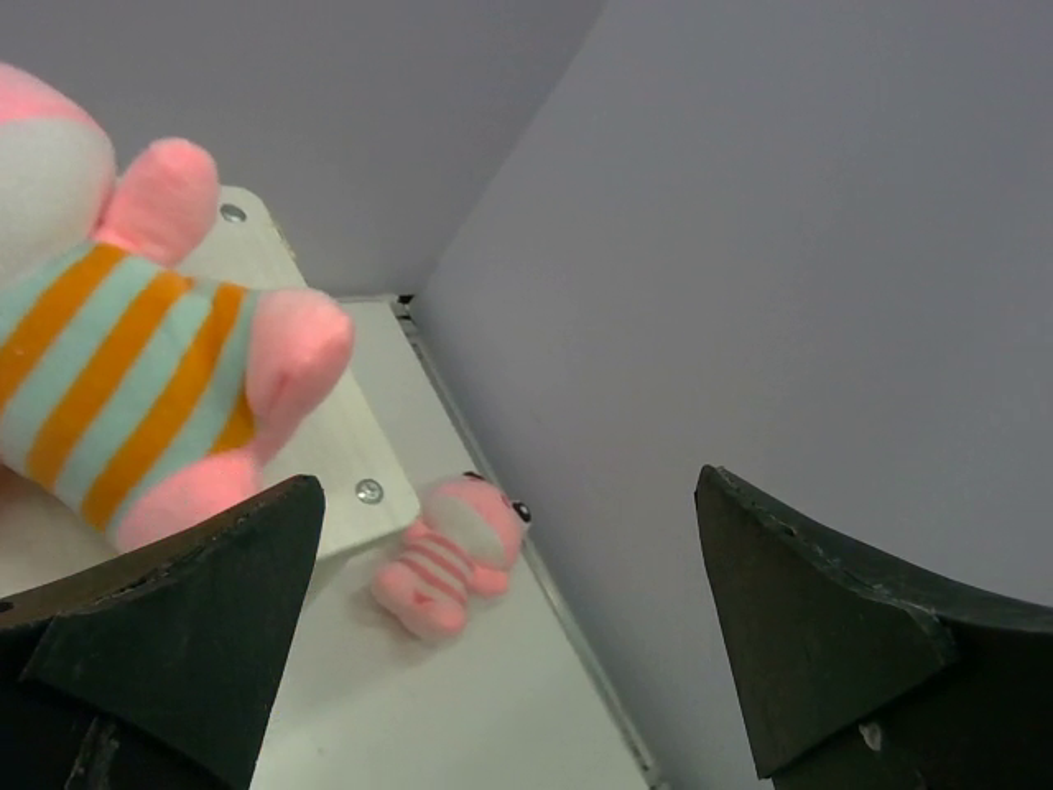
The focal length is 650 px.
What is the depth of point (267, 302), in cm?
19.4
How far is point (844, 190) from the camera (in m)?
0.52
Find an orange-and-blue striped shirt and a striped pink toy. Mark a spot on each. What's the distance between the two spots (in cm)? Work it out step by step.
Orange-and-blue striped shirt: at (122, 349), depth ≈ 17.4 cm
Striped pink toy: at (458, 552), depth ≈ 61.8 cm
Difference across the image ≈ 16.4 cm
Depth difference = 61.8 - 17.4 = 44.4 cm
Total distance = √(difference across the image² + depth difference²) = √(16.4² + 44.4²) = 47.3 cm
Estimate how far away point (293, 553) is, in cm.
13.1
